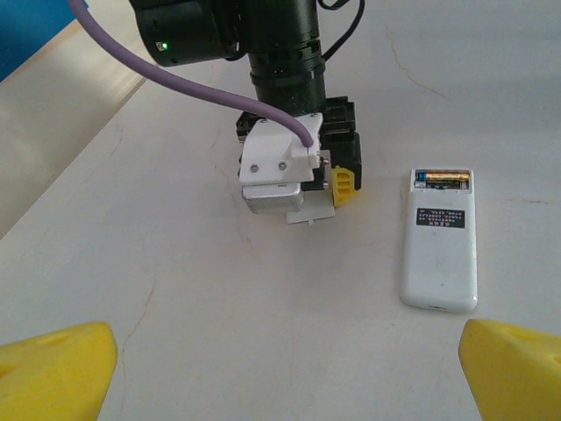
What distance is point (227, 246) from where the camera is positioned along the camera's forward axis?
1.163 ft

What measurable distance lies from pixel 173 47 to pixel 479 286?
0.953ft

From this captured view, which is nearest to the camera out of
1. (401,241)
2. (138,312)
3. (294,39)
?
(294,39)

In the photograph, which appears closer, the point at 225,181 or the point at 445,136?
the point at 445,136

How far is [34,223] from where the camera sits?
1.539 feet

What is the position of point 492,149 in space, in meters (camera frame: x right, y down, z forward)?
(0.201, -0.058, 0.325)

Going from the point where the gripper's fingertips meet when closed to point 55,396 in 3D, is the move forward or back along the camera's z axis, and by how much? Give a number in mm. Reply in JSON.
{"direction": "back", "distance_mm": 22}

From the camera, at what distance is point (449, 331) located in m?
0.254

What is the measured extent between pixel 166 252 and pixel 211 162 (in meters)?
0.125

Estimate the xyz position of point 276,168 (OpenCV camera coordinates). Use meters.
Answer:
(-0.003, -0.027, 0.228)

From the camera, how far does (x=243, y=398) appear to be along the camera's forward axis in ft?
0.887

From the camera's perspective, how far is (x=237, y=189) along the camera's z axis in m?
0.393

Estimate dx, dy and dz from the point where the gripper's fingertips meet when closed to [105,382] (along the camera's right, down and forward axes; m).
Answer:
(-0.048, 0.011, -0.003)

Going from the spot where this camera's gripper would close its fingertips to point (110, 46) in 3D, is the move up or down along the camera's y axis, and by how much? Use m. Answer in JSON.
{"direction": "up", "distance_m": 0.109}

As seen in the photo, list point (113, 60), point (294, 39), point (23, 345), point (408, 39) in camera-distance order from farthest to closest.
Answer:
1. point (113, 60)
2. point (408, 39)
3. point (294, 39)
4. point (23, 345)

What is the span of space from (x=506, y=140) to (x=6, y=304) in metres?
0.571

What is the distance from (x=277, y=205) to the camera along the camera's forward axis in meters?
0.239

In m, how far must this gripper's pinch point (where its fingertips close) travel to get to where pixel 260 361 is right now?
0.210

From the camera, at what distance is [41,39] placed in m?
0.468

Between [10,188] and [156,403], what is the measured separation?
390 millimetres

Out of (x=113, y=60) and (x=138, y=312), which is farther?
(x=113, y=60)

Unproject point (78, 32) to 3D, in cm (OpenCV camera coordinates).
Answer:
(-29.8, -26.2, 50.2)

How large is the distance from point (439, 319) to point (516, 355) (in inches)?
8.18

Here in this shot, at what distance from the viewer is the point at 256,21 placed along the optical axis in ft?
0.762

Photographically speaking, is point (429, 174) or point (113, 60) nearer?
point (429, 174)

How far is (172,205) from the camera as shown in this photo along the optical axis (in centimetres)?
41.0

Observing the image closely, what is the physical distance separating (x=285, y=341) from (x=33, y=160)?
0.458 m
